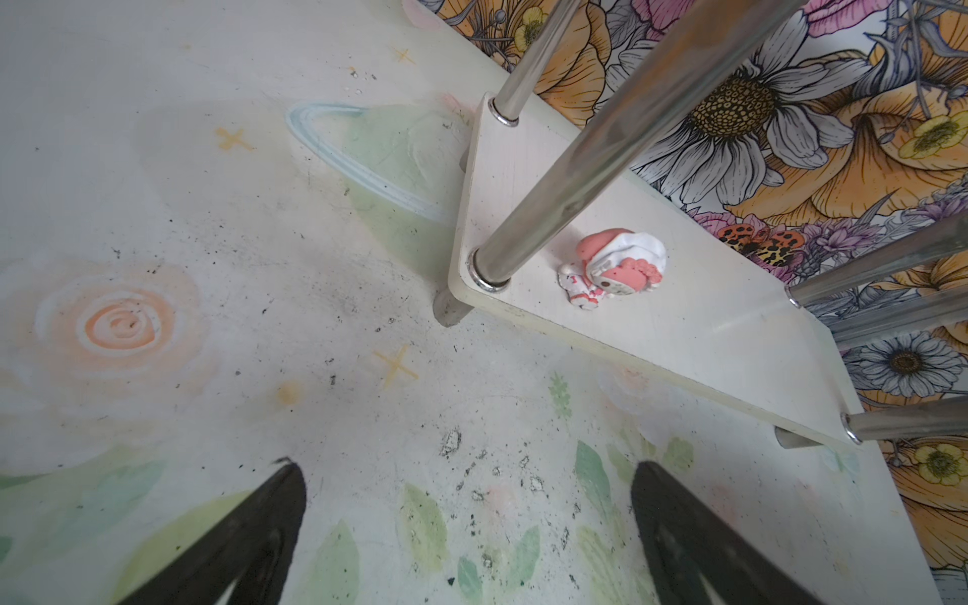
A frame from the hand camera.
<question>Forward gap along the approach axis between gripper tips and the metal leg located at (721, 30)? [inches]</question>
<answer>roughly 2.2 in</answer>
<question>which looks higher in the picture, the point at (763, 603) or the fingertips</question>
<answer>the fingertips</answer>
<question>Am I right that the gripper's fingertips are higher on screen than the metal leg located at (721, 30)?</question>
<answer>no</answer>
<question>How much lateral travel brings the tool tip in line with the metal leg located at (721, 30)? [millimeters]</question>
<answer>right by 73 mm</answer>
